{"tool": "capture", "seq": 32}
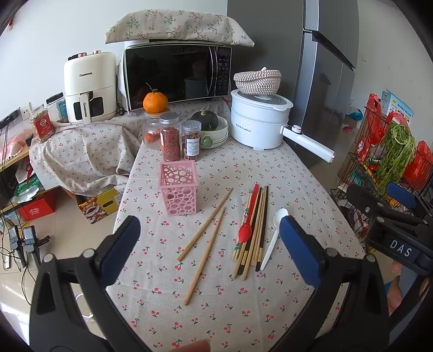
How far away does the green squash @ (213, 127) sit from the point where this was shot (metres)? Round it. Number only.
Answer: 0.56
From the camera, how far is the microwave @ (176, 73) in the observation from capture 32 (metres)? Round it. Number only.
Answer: 0.55
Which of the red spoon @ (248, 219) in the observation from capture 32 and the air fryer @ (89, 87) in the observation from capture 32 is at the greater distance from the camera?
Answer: air fryer
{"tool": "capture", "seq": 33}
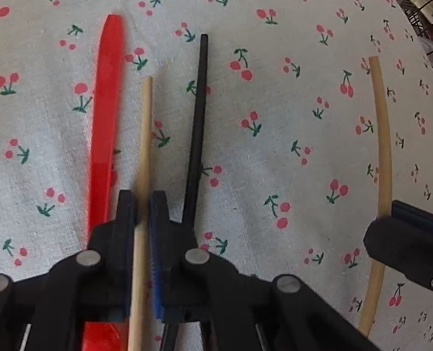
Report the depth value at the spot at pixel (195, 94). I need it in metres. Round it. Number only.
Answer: 0.14
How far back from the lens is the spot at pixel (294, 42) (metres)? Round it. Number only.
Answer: 0.16
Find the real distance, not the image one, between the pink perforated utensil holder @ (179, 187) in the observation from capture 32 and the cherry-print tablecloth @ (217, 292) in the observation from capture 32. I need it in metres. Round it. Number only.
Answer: 0.20
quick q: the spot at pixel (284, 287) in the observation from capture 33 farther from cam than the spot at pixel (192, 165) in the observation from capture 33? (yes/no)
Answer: no
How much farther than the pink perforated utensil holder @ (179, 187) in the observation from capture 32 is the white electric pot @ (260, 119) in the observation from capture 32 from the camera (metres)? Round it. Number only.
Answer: 0.20
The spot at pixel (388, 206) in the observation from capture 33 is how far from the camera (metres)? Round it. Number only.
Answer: 0.11
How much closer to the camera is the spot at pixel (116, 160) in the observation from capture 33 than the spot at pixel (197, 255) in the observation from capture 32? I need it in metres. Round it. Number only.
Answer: 0.16
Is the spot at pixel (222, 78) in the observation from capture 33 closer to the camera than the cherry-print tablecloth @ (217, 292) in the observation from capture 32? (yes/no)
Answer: yes
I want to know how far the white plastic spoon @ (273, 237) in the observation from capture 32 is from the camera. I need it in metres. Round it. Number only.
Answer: 0.31
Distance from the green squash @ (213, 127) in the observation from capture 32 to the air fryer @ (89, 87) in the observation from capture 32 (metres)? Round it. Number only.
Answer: 0.50
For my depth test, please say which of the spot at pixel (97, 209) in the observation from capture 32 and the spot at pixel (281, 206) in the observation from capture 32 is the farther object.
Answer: spot at pixel (97, 209) in the observation from capture 32
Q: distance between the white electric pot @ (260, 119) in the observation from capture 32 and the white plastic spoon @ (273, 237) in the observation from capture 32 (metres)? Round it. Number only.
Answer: 0.36
